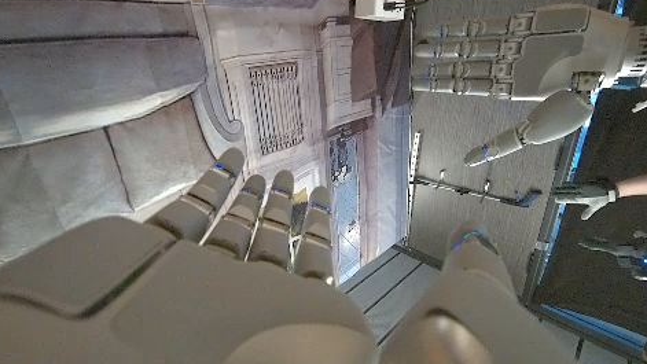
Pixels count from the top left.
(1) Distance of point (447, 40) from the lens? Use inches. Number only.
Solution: 15
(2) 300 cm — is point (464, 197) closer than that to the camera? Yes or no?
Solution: yes
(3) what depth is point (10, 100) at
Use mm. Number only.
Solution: 403
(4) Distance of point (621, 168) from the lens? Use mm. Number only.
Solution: 1505
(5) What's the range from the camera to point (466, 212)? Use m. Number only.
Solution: 2.00
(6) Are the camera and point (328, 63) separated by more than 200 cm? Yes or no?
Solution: no
